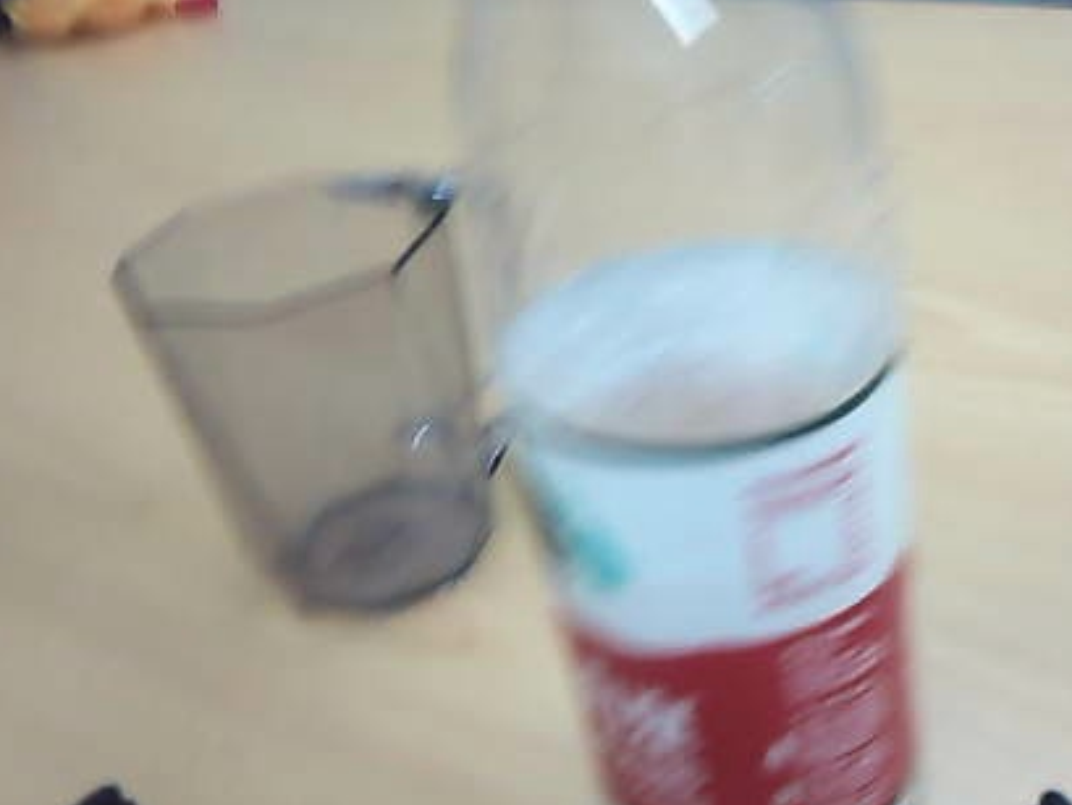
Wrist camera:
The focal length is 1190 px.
Prompt: Jaw opening for the mug located at [331, 386]? Report lengths in centimeters. Leave out the unit.
Response: 7.0

Prompt: What is the true 3D distance from the bottle located at [695, 402] to the mug located at [331, 386]? Report lengths in centimeters. Leave out the unit.
Response: 14.9

Prompt: The mug located at [331, 386]: how long? Report lengths in centimeters. Leave out the unit.
Response: 11.7

Prompt: Which is closer: the mug located at [331, 386], the bottle located at [695, 402]?
Response: bottle

